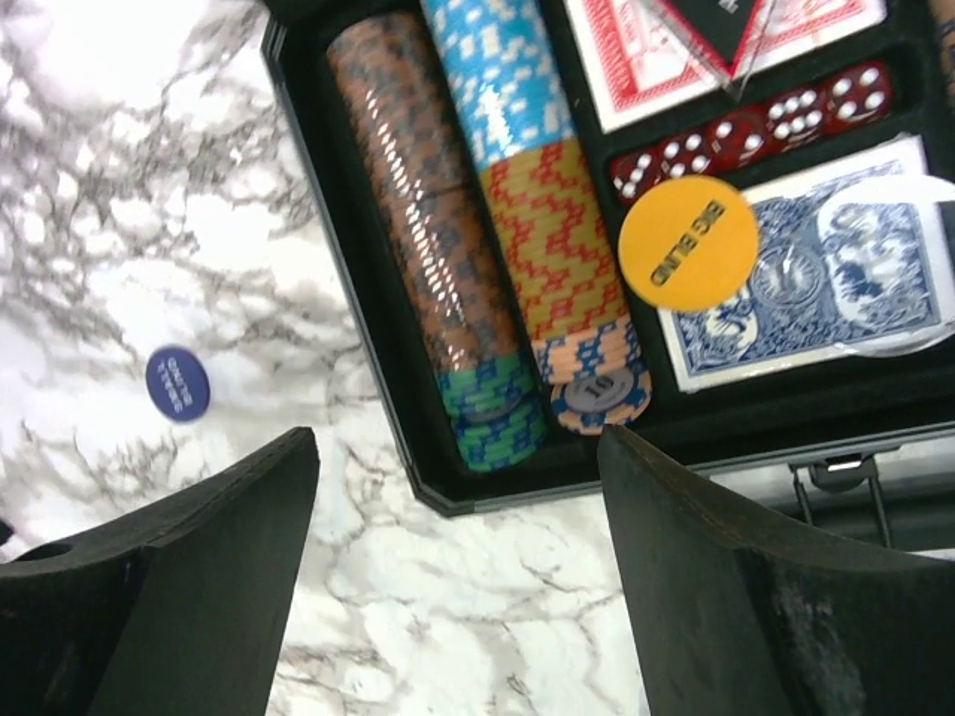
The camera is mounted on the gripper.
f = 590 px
Could you tell me whether the yellow disc would fit into a gap 90 millimetres wide? Yes or no? Answer: yes
What distance separates the blue-backed card deck at pixel (857,275) from the camera (mm)? Answer: about 191 millimetres
